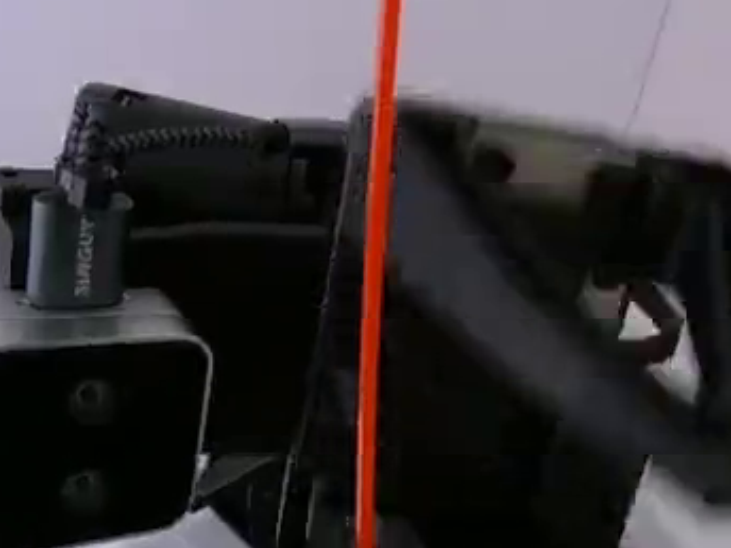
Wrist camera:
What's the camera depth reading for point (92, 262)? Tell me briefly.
145 millimeters.

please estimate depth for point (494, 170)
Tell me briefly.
139 millimeters from the camera.

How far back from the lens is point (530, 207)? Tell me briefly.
Its depth is about 141 millimeters.

